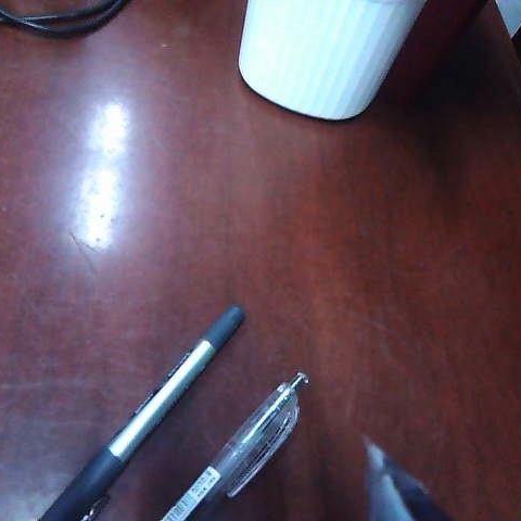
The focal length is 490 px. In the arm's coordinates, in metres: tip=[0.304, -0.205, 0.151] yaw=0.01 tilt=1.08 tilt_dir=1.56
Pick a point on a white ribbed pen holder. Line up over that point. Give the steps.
White ribbed pen holder: at (317, 56)
Where the gripper would land: (182, 516)
Gap right in the image ≈ 0.057 m
Gap up in the image ≈ 0.211 m
Image right, in the arm's axes = (cos(yaw), sin(yaw)) = (cos(0.01), sin(0.01)) = (1.000, 0.010)
Image up, in the arm's axes = (-sin(yaw), cos(yaw)) = (-0.010, 1.000)
Move = gap right × image right + gap up × image up = 0.057 × (1.000, 0.010) + 0.211 × (-0.010, 1.000) = (0.055, 0.212) m
New position = tip + move = (0.304, -0.205) + (0.055, 0.212) = (0.359, 0.007) m
Length of the move = √(0.055² + 0.212²) = 0.219 m
Lined up already (within 0.02 m)? 0.219 ≥ 0.02, so no
